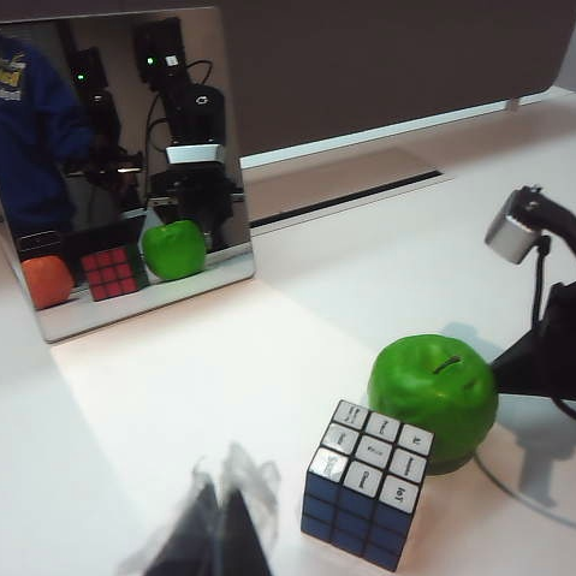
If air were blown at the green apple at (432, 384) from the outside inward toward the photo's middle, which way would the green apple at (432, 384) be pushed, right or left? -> left
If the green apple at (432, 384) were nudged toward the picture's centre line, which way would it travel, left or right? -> left
